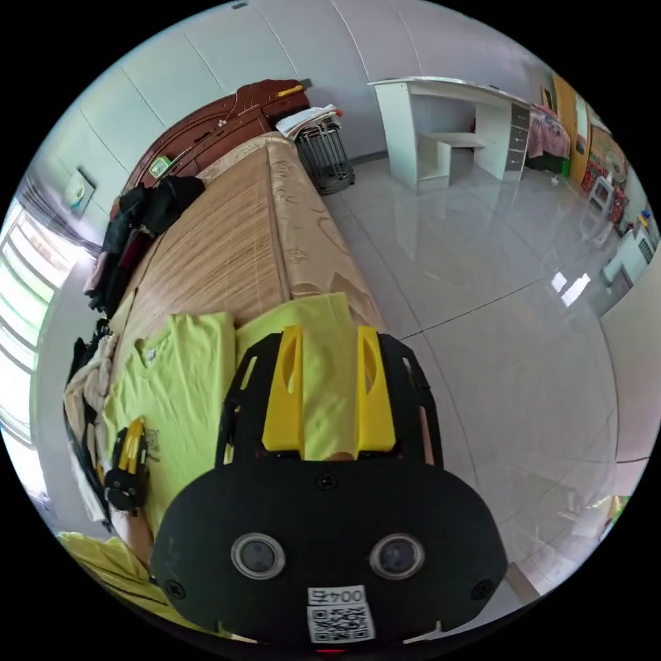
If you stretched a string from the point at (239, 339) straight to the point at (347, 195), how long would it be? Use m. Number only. 1.43
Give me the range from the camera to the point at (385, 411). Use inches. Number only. 3
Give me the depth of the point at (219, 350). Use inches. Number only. 9
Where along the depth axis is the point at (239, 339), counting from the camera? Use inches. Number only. 9
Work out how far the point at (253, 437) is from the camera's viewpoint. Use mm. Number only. 60
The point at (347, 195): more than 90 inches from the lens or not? no
